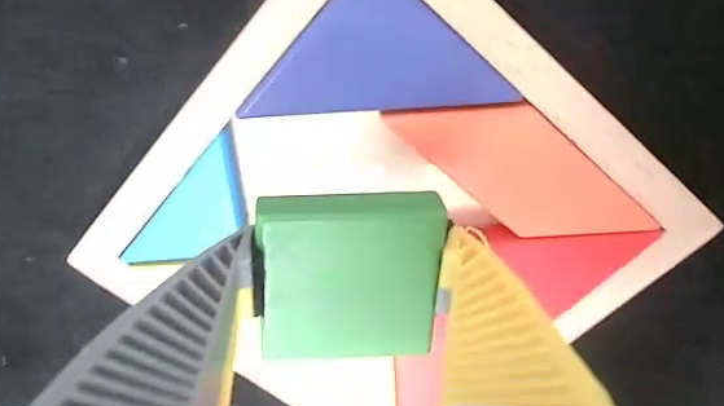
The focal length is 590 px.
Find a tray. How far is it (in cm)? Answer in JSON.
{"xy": [233, 80], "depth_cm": 13.7}
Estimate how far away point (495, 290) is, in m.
0.102
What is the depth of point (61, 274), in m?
0.164
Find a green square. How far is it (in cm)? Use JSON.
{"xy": [349, 287], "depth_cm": 11.7}
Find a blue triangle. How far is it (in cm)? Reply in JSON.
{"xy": [374, 48], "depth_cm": 13.0}
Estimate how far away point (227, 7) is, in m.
0.133
